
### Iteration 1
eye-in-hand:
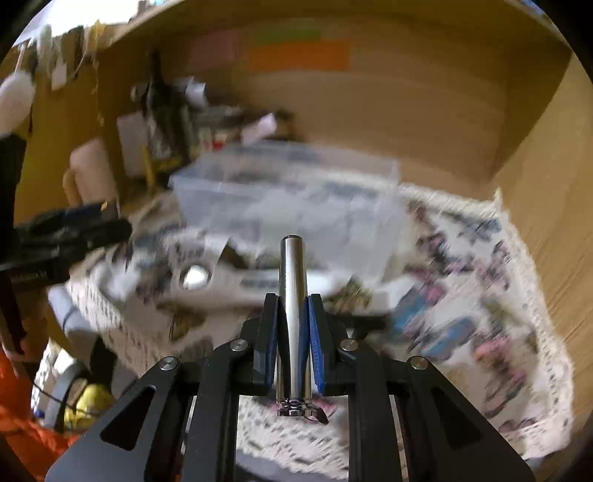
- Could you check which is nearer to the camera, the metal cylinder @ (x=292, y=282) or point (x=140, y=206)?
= metal cylinder @ (x=292, y=282)

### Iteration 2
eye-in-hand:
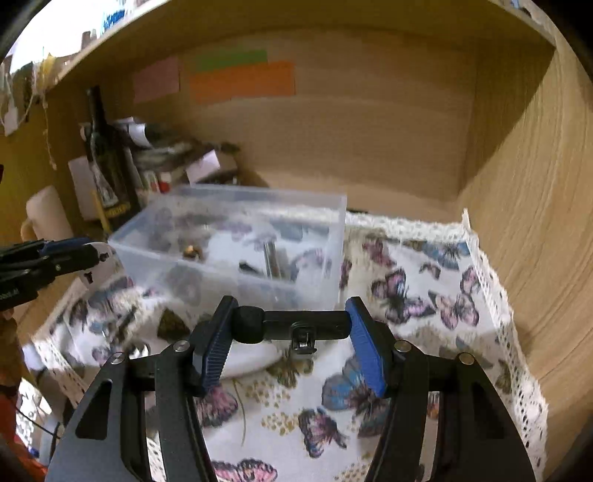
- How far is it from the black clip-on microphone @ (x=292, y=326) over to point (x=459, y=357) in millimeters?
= 76
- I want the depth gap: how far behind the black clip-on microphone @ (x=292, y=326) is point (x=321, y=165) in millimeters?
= 288
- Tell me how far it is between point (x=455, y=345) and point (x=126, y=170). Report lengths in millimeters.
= 538
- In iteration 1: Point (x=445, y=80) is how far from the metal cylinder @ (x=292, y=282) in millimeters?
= 434

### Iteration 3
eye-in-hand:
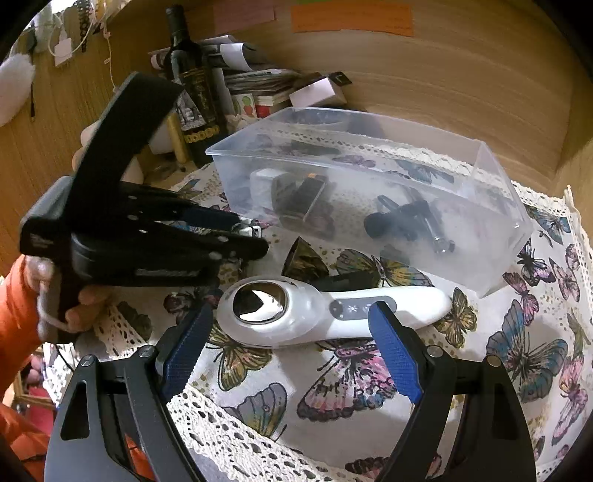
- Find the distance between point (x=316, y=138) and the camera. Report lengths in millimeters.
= 304
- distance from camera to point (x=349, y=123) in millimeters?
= 254

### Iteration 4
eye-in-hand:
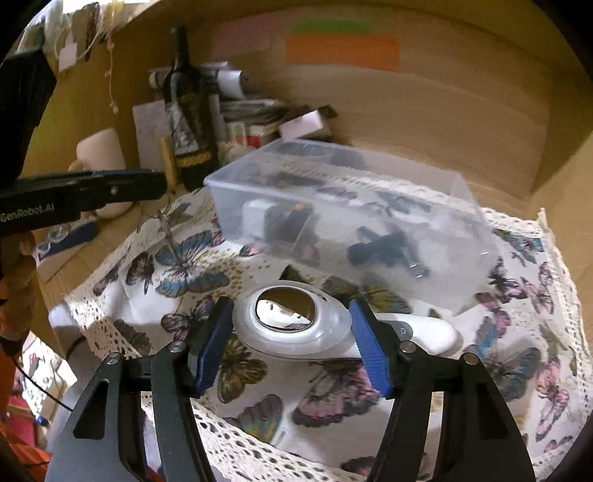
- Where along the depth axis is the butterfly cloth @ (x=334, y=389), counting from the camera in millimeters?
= 126
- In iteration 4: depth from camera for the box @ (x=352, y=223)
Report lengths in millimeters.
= 159
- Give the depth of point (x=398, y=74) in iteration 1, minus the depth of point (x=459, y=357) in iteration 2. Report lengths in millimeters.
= 224

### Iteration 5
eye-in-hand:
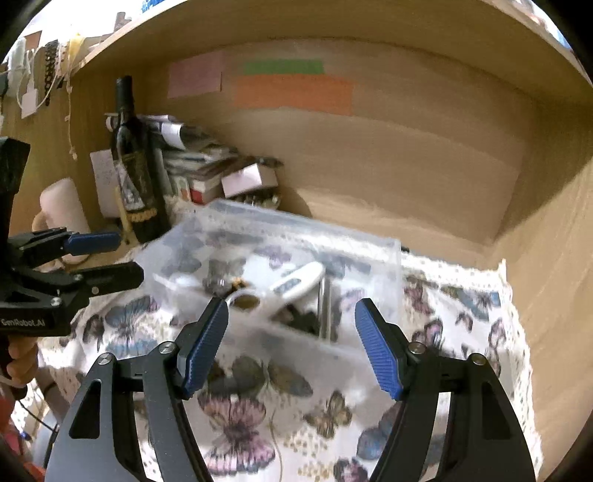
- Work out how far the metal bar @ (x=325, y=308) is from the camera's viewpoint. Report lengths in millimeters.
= 259
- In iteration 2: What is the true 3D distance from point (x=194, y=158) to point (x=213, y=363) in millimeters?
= 377
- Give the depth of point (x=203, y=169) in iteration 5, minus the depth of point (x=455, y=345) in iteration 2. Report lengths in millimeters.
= 151
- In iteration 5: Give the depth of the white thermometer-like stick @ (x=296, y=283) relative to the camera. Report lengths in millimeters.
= 262
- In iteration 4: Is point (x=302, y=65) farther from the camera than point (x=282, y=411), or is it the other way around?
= point (x=302, y=65)
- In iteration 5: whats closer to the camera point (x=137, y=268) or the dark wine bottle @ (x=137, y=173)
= point (x=137, y=268)
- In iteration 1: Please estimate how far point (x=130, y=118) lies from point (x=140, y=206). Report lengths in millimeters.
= 207
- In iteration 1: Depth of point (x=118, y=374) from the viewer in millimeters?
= 129
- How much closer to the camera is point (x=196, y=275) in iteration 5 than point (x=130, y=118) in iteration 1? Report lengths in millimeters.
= 55
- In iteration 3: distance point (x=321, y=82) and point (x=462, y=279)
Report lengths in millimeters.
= 314
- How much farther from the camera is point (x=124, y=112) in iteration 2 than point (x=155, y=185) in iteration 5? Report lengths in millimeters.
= 67
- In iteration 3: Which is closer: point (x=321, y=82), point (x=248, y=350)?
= point (x=248, y=350)
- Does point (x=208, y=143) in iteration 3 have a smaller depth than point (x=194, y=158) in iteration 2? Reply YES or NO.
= YES
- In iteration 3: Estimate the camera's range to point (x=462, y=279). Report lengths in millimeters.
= 139
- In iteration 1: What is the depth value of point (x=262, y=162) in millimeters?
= 372
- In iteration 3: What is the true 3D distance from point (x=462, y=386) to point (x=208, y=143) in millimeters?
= 382
